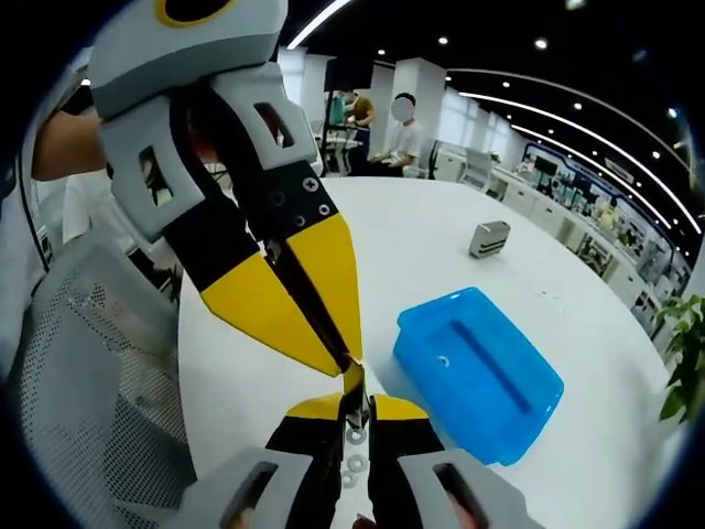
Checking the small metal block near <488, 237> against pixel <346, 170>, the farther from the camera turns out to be pixel <346, 170>.
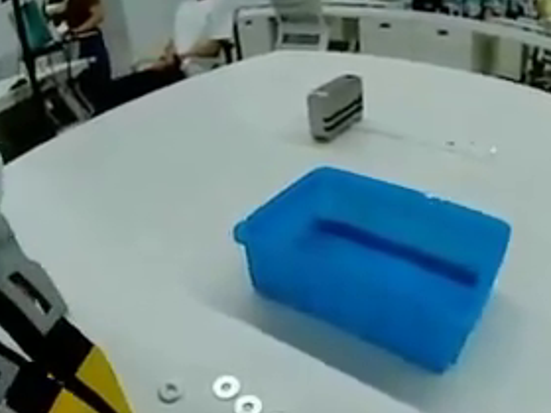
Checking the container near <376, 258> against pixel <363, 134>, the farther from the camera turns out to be pixel <363, 134>.
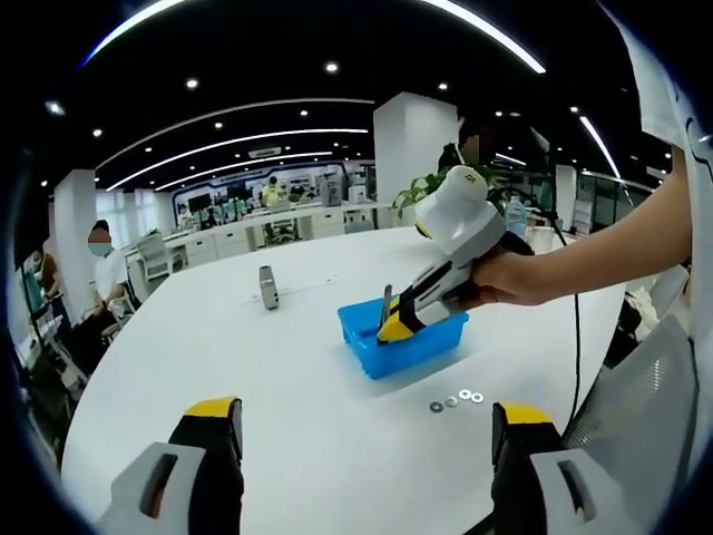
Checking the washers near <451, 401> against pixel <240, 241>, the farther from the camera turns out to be pixel <240, 241>.
